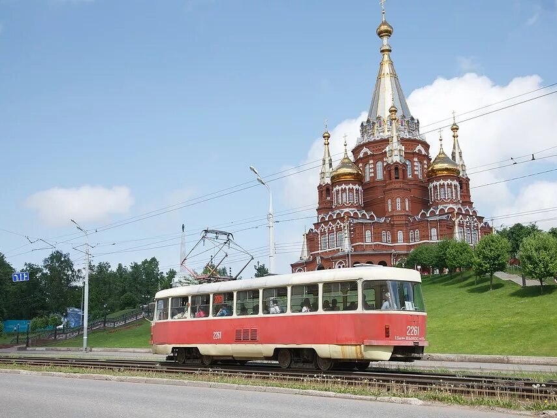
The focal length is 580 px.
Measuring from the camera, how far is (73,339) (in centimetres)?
6221

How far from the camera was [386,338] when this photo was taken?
16.4 metres

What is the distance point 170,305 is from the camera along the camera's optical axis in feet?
78.5

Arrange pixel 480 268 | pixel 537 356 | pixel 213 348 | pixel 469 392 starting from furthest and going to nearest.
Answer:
pixel 480 268 > pixel 537 356 > pixel 213 348 > pixel 469 392

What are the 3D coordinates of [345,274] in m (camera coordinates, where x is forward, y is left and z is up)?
(17.38, -2.00, -1.97)

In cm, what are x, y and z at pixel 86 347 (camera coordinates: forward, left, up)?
(4369, 1431, -1036)

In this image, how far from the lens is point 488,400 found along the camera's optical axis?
36.1ft

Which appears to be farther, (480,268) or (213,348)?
(480,268)

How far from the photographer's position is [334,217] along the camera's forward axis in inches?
3114

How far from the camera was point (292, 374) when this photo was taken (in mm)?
16479

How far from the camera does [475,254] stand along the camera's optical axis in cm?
5393

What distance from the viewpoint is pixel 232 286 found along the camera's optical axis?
68.5ft

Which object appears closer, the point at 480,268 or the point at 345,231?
the point at 480,268

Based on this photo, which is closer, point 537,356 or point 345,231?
point 537,356

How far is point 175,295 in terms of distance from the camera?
77.7 feet

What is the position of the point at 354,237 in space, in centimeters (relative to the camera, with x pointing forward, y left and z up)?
(7666, -1012, -376)

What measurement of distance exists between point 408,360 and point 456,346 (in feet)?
50.3

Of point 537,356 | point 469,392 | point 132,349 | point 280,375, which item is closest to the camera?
point 469,392

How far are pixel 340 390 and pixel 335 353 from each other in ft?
13.4

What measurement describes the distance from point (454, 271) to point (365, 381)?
5468 centimetres

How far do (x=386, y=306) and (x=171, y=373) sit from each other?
706 cm

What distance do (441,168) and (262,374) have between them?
67.2 metres

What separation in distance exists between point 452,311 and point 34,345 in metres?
42.7
